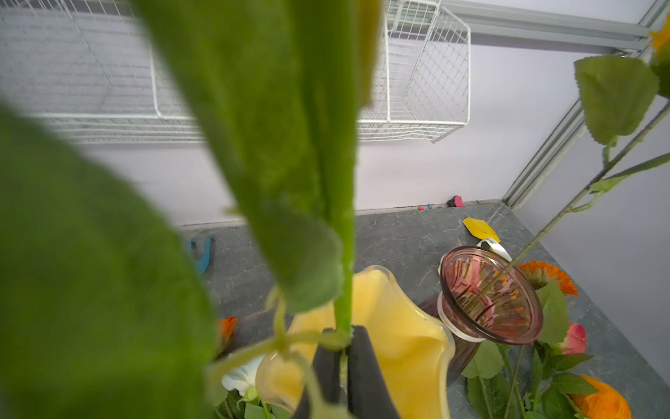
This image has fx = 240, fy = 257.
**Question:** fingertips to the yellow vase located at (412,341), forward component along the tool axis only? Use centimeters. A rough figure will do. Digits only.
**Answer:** 7

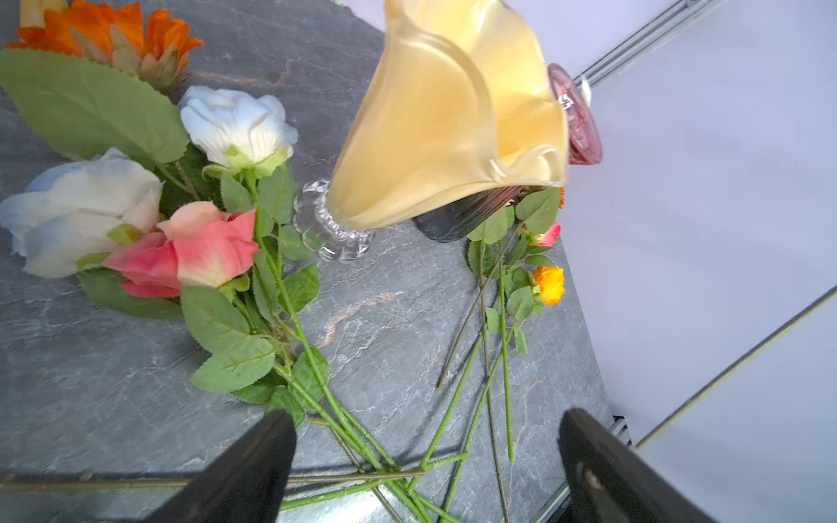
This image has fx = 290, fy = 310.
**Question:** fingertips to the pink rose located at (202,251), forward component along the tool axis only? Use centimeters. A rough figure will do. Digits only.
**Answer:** 11

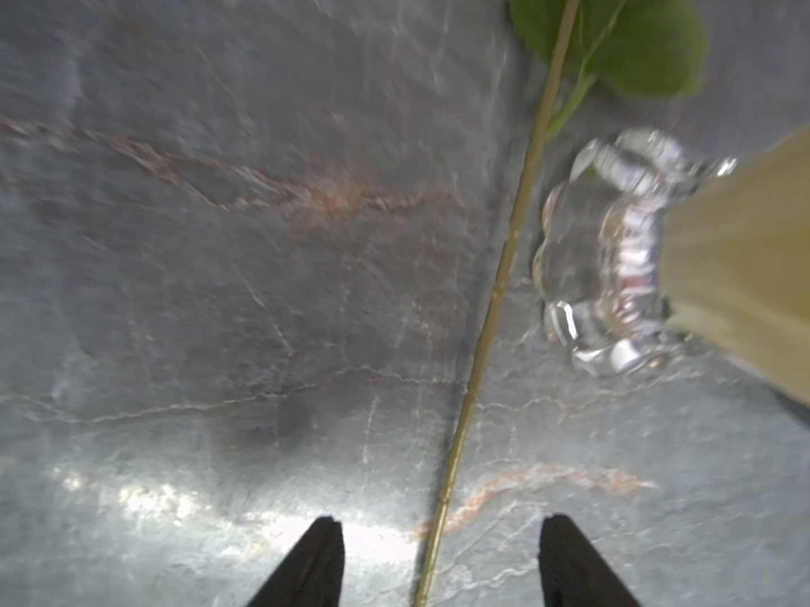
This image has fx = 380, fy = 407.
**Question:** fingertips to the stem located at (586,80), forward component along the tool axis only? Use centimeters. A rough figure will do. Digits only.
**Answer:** 8

